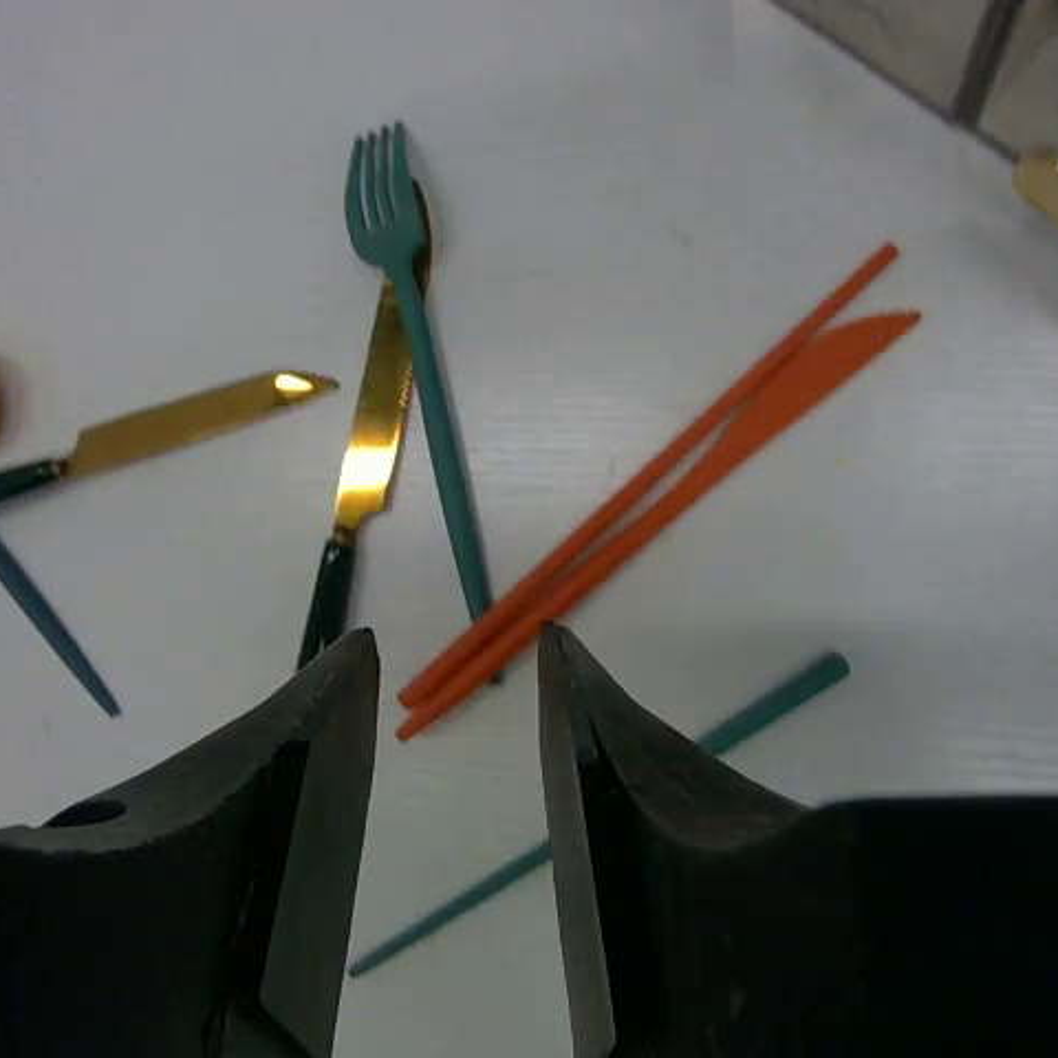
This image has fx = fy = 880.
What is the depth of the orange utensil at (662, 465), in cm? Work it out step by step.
Real size ~ 18.9 cm
Opposite edges: (403, 705), (897, 249)
Apparent size = sqrt((897 - 403)**2 + (705 - 249)**2) = 672 px
Distance from the camera = focal length * real size / apparent size = 880 * 18.9 / 672 = 24.8 cm
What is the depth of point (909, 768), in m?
0.227
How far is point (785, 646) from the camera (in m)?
0.237
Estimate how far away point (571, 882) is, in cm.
9.3
